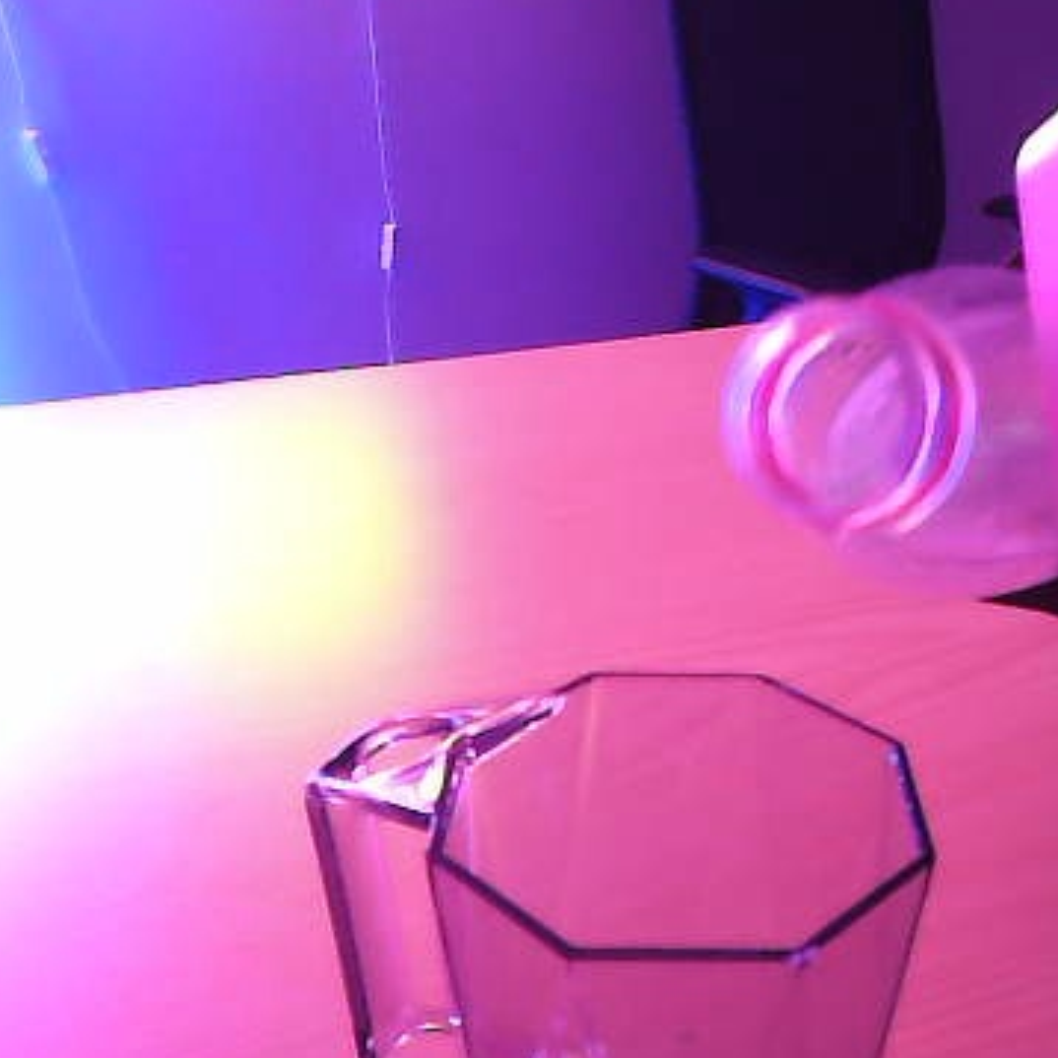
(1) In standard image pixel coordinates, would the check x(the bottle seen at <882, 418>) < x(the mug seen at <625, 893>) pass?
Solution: no
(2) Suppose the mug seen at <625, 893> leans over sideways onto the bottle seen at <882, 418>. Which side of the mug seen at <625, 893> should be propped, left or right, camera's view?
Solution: right
